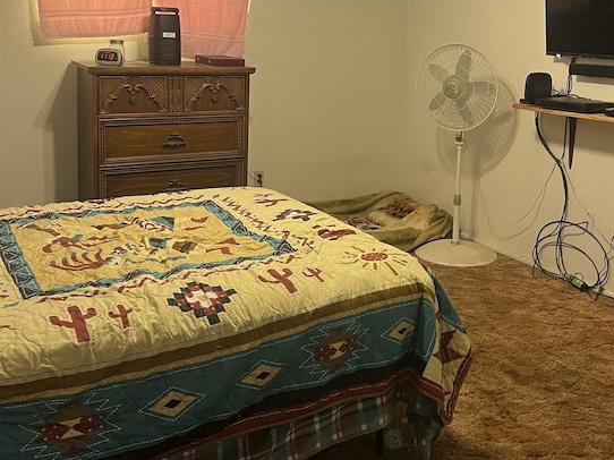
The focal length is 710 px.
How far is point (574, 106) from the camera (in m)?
3.58
